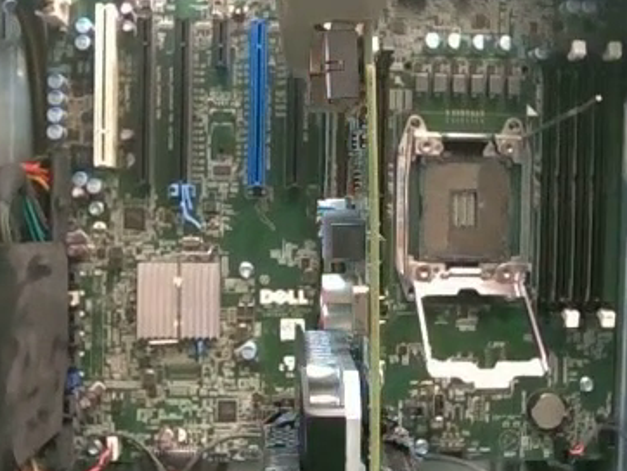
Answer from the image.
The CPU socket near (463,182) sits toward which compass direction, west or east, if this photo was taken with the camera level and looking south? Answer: West.
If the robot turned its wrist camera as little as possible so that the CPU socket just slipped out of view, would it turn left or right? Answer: Left.
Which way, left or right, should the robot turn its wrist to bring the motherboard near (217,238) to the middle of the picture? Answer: Left.
